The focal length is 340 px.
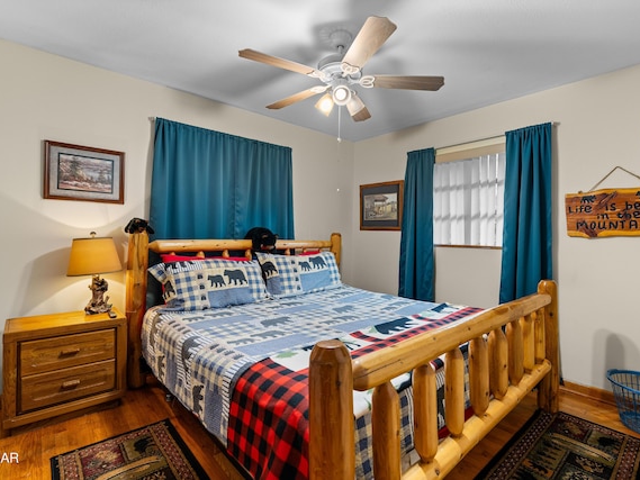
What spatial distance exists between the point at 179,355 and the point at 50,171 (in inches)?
64.3

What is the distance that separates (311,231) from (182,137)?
65.2 inches

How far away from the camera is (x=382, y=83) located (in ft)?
6.64

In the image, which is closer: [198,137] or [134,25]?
[134,25]

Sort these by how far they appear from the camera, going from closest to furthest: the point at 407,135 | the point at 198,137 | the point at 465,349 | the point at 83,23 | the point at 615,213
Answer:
1. the point at 465,349
2. the point at 83,23
3. the point at 615,213
4. the point at 198,137
5. the point at 407,135

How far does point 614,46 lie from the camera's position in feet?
6.84

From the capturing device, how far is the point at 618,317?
7.86ft

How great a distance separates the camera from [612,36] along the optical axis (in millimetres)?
1983

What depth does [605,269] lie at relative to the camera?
2454mm

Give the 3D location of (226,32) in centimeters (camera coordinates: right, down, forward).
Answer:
(-56, -124, 205)

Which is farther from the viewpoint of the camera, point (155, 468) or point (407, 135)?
point (407, 135)

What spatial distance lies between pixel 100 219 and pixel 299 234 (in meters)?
1.88

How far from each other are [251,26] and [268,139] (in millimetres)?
1596

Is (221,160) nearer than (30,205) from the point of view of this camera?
No

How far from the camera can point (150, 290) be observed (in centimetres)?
270

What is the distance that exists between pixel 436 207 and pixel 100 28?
10.1ft

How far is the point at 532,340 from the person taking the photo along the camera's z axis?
1.98 meters

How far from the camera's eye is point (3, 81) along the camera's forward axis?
2243mm

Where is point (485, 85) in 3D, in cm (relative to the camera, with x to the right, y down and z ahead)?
(132, -123, 269)

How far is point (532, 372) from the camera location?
1.98 m

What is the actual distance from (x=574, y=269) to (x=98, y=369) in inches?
137

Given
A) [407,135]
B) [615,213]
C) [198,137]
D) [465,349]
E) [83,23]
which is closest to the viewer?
[465,349]

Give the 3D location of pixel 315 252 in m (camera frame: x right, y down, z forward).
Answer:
(-0.04, 0.13, 3.63)
